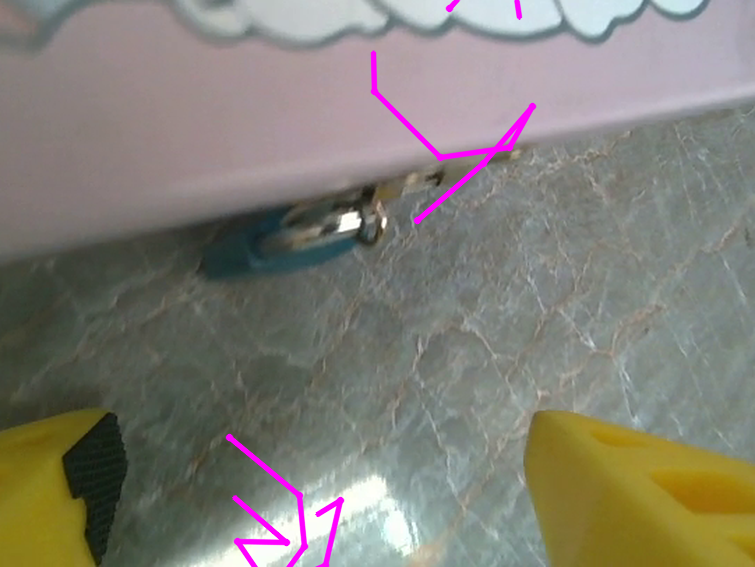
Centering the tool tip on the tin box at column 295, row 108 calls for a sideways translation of 0.2 centimeters left.
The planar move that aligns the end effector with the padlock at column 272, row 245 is 0.8 centimeters left and 3.4 centimeters up.
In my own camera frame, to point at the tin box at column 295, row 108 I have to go up.
